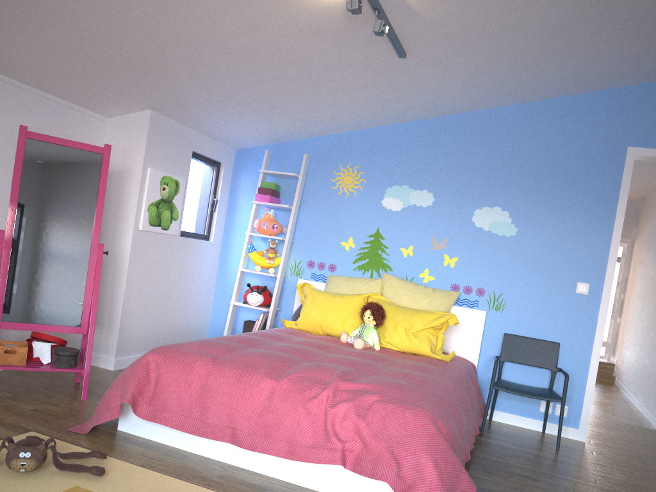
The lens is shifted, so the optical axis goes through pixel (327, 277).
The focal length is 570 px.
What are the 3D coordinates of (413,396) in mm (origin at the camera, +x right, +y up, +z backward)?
(397, -552, -2631)

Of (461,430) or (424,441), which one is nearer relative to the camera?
(424,441)

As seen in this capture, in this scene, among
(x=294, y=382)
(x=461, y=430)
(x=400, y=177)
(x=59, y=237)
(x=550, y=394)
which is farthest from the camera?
(x=400, y=177)

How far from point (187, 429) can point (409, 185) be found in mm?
2730

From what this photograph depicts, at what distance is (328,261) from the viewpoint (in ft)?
15.6

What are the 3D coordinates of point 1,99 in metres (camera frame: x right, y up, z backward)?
(-1.88, 1.03, -3.28)

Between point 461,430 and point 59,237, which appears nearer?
point 461,430

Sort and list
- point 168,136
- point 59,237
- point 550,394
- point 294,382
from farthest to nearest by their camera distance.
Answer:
point 168,136 > point 550,394 > point 59,237 > point 294,382

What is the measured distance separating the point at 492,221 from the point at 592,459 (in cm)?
179

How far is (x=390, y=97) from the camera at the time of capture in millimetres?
3989

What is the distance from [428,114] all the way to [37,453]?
3521 millimetres

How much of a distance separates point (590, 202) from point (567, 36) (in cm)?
134

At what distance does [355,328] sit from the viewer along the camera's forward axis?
13.1ft

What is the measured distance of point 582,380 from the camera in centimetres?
410

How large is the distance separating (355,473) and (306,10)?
2.16 m

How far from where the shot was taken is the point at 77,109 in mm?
3784

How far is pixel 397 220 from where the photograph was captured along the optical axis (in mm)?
4572

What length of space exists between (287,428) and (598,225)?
2.85 m

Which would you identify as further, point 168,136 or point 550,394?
point 168,136

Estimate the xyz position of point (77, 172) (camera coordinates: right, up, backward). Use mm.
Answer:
(-1469, 616, -3322)

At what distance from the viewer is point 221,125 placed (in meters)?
4.37

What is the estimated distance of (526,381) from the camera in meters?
4.22

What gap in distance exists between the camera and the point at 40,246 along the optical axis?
323 centimetres
